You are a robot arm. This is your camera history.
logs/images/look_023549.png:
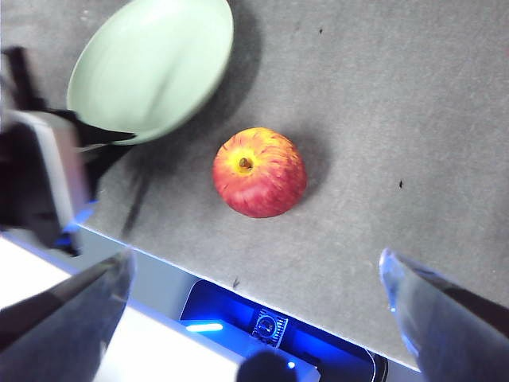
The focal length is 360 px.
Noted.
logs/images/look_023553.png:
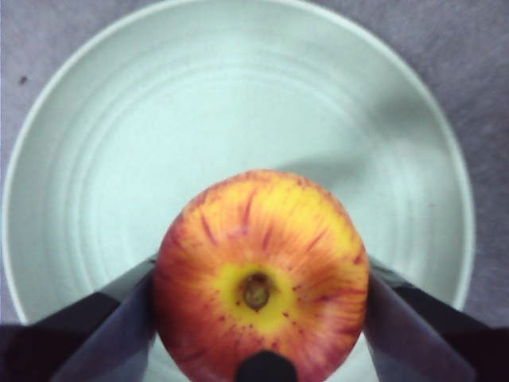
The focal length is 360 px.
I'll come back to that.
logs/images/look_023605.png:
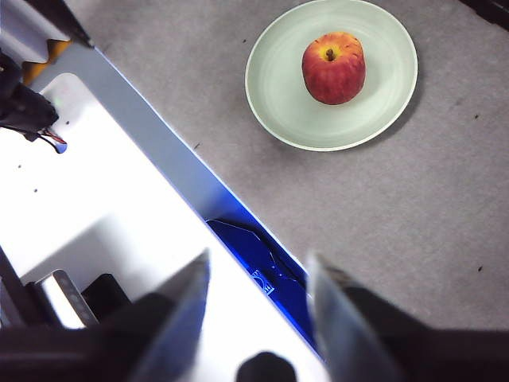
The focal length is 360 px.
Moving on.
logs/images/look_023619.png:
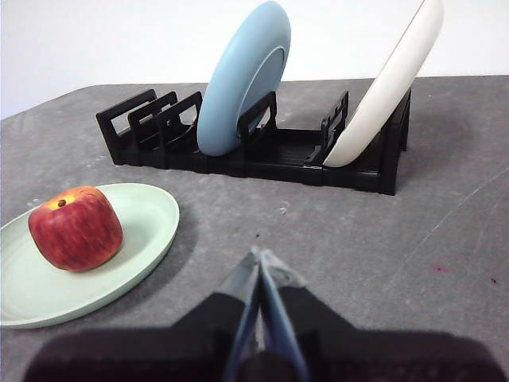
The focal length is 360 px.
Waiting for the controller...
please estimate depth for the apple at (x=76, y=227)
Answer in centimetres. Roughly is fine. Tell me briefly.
The camera is 30 centimetres from the apple at (x=76, y=227).
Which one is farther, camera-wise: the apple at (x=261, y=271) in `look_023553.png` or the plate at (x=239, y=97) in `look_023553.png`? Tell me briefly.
The farther one is the plate.
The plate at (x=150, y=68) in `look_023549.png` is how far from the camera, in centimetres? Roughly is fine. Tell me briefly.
Looks like 41 centimetres.
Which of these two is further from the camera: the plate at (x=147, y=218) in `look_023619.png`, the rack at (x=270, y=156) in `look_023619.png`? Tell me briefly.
The rack, by depth.
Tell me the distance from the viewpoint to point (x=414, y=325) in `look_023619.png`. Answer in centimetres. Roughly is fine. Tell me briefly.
I'd say 25 centimetres.
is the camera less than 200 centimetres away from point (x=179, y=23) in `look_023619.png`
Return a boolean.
True
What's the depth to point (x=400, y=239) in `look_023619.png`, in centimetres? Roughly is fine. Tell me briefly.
I'd estimate 32 centimetres.
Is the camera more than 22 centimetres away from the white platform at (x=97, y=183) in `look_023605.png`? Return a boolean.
True
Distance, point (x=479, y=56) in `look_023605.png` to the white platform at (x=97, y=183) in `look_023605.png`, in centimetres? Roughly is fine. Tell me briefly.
My estimate is 49 centimetres.
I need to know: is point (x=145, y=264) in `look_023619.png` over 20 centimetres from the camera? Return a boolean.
True
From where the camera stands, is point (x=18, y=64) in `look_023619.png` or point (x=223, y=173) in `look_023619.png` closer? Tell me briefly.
Point (x=223, y=173) in `look_023619.png` is nearer.
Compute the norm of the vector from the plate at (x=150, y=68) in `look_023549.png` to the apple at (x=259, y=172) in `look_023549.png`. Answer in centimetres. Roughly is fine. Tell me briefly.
23 centimetres or so.
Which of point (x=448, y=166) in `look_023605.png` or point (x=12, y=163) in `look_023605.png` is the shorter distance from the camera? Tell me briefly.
Pretty sure it's point (x=448, y=166) in `look_023605.png`.
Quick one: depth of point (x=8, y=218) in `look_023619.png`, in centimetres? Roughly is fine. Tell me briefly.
It's roughly 44 centimetres from the lens.
